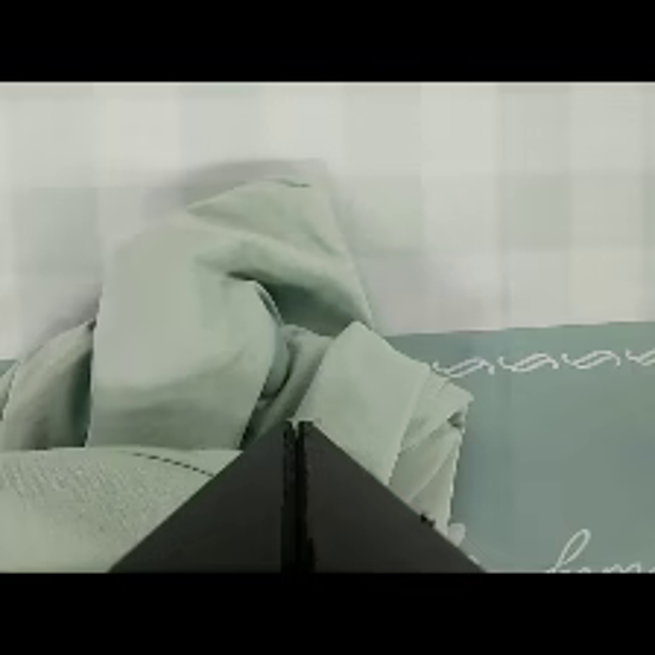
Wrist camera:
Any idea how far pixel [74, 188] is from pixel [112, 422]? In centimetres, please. 11.0 centimetres.
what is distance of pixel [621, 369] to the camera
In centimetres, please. 36.4 centimetres.
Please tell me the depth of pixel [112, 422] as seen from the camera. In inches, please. 11.7 inches.
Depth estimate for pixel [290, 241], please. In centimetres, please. 32.0 centimetres.
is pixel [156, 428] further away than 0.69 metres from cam Nope.
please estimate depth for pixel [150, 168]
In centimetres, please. 32.5 centimetres.
